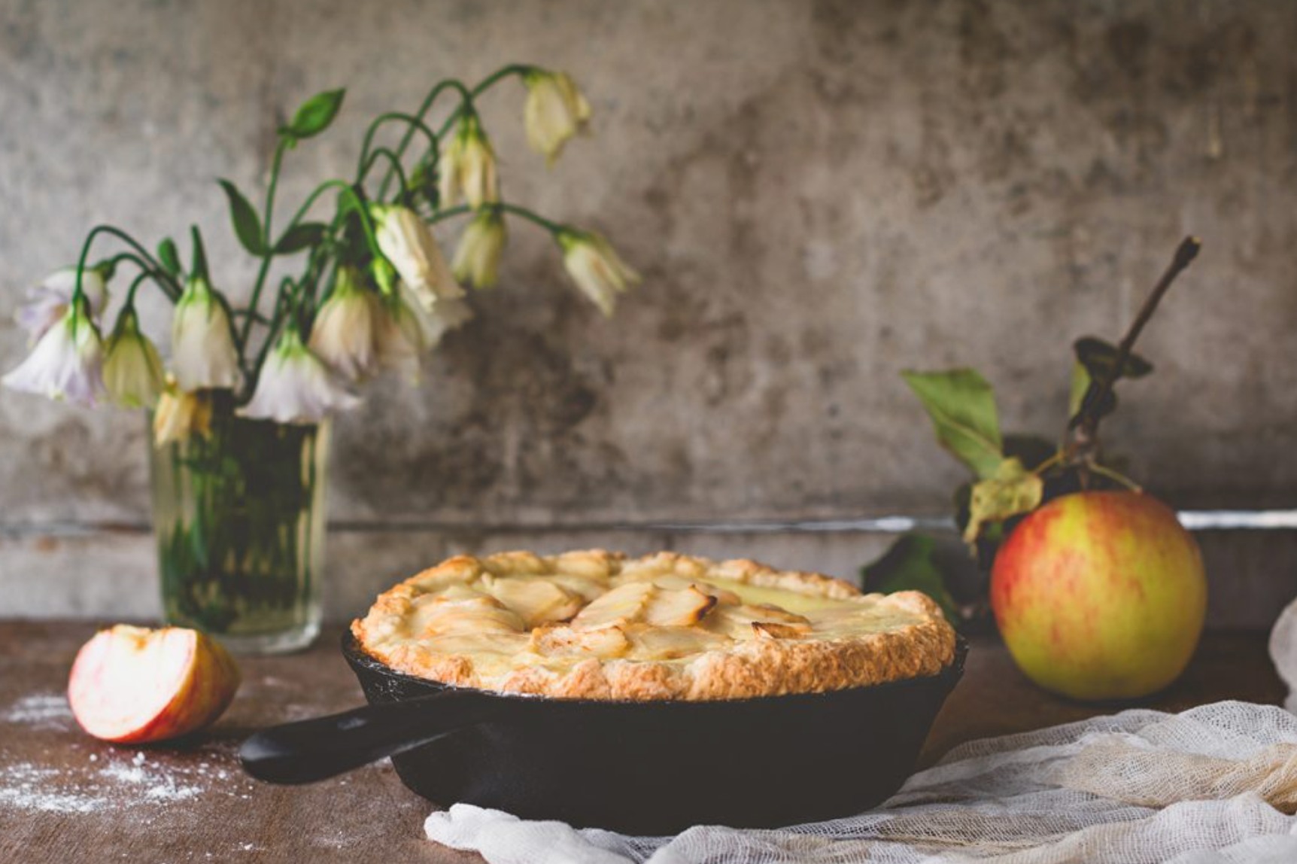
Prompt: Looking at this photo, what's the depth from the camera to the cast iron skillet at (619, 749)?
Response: 59.3 centimeters

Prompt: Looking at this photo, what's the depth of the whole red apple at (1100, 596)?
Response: 77.0 centimeters

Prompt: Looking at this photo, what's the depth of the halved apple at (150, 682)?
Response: 72.0 centimeters

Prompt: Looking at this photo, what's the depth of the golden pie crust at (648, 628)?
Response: 64.4 centimeters

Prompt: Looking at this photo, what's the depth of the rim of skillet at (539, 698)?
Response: 58.7 centimeters

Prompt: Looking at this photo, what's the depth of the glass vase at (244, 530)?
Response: 85.5 centimeters

